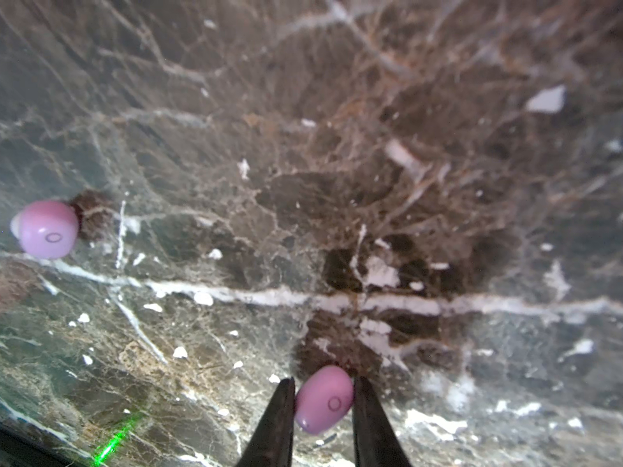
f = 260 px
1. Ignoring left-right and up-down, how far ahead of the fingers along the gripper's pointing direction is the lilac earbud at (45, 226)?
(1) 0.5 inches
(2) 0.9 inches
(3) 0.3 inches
2
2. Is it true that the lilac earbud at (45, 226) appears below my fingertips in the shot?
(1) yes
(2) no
2
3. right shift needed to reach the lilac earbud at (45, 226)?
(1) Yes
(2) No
2
